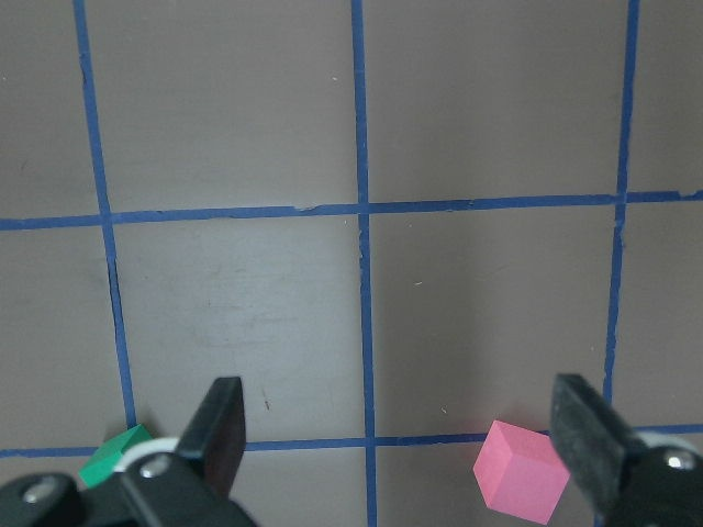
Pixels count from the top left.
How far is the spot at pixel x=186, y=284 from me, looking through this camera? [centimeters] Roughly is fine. The spot at pixel x=186, y=284 sits about 49cm away.
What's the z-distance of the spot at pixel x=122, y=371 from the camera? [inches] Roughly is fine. I'd say 20in.
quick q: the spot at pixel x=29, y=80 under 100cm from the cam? yes
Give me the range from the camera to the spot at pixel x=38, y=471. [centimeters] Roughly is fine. About 53cm.
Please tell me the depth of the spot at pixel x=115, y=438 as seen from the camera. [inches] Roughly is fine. Maybe 20in.
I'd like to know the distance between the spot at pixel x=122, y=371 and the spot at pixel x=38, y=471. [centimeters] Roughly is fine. About 15cm apart.
